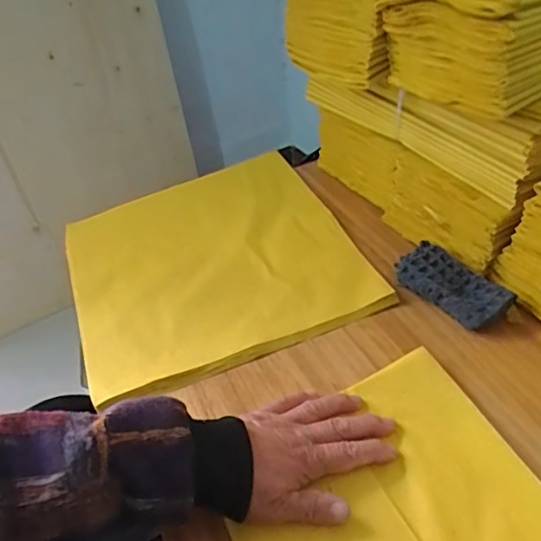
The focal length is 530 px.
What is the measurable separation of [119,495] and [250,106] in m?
1.281

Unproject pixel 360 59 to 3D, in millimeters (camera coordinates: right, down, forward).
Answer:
(86, -203, 523)

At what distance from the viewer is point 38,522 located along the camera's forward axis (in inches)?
11.35

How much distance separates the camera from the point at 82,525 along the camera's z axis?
306 millimetres

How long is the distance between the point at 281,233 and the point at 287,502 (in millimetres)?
326

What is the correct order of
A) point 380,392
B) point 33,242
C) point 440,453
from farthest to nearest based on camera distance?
point 33,242
point 380,392
point 440,453

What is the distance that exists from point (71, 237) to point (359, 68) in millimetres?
375

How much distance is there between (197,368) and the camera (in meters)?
0.477

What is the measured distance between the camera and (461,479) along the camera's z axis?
1.250 feet

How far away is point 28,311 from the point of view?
3.709 ft

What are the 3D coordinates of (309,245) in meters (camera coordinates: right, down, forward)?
(0.043, -0.027, 0.590)

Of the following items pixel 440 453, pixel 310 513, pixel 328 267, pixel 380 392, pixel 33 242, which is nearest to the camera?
pixel 310 513

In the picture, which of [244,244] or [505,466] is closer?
[505,466]

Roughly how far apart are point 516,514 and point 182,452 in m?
0.232

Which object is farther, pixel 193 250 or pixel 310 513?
pixel 193 250

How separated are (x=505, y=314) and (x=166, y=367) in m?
0.317

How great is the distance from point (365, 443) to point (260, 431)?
0.081 m

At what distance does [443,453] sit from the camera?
0.398m

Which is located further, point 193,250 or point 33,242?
point 33,242

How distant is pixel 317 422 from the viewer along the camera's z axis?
40.5 centimetres

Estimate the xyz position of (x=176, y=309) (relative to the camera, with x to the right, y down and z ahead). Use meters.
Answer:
(-0.096, 0.041, 0.544)

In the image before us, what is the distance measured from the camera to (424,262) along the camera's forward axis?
0.522 meters

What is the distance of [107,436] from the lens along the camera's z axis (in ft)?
1.030
